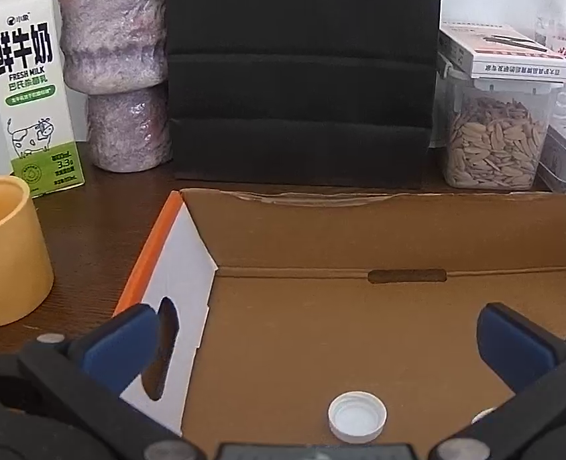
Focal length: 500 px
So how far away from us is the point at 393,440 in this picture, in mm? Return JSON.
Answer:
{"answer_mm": 244}
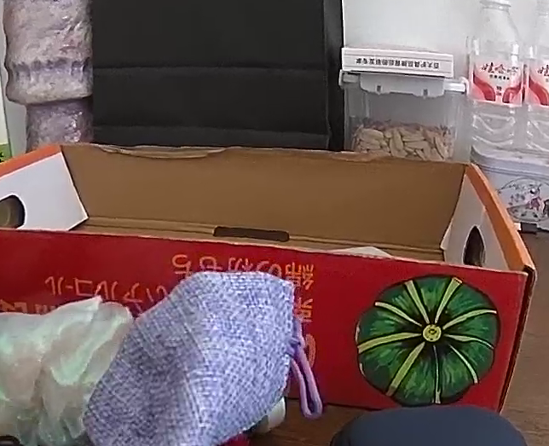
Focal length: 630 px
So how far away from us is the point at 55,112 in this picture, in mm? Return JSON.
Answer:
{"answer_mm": 680}
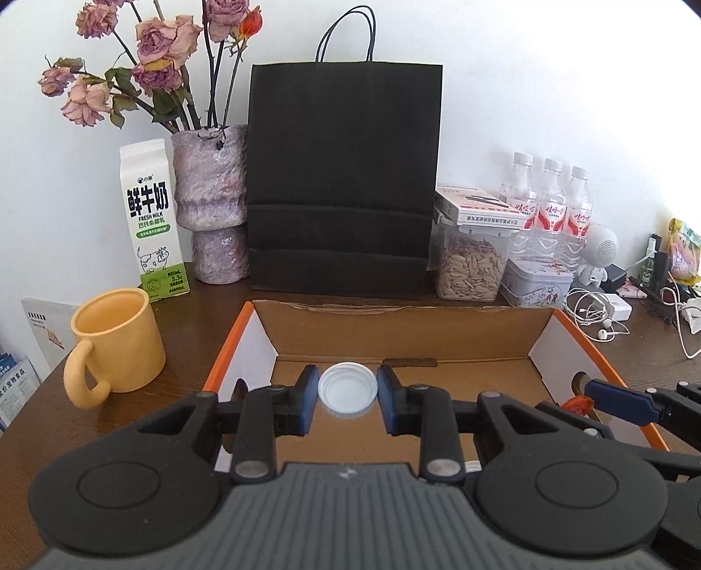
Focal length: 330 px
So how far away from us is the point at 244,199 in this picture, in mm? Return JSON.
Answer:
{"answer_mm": 440}
